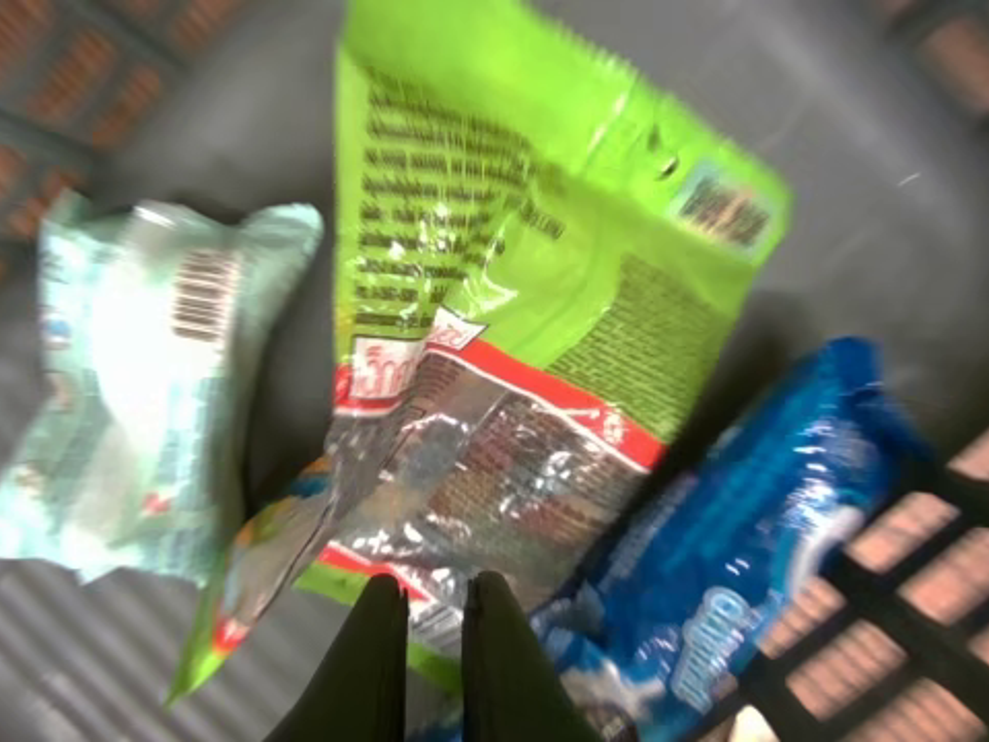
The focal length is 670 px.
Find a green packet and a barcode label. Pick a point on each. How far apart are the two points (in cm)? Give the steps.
Green packet: pixel (163, 281), depth ≈ 18.4 cm
Barcode label: pixel (209, 271), depth ≈ 18.5 cm
Difference in the image plane ≈ 1.3 cm
Depth difference = 18.5 − 18.4 = 0.1 cm
Distance = √(difference in the image plane² + depth difference²) = √(1.3² + 0.1²) = 1.3 cm
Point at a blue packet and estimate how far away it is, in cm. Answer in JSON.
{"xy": [672, 609], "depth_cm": 17.4}
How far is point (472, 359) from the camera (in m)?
0.180
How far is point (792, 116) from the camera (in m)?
0.191
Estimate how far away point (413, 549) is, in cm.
20.1
